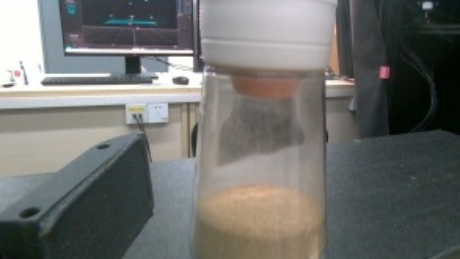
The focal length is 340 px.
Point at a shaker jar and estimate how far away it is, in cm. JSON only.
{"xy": [261, 168], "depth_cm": 13.8}
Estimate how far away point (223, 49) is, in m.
0.131
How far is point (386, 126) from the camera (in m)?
1.599
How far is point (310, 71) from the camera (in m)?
0.138
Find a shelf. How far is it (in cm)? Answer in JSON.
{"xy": [404, 192], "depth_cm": 27.2}
